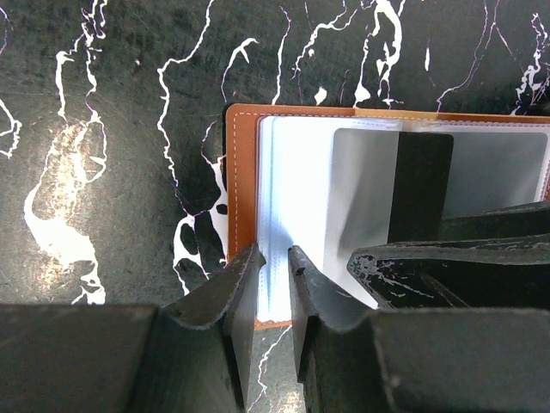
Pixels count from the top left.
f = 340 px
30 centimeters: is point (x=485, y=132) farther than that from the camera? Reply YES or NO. NO
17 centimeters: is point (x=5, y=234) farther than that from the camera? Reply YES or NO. NO
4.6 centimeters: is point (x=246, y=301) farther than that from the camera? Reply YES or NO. YES
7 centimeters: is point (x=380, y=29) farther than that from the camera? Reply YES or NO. YES
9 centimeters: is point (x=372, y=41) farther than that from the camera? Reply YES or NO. YES
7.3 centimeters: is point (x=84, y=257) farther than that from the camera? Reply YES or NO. YES
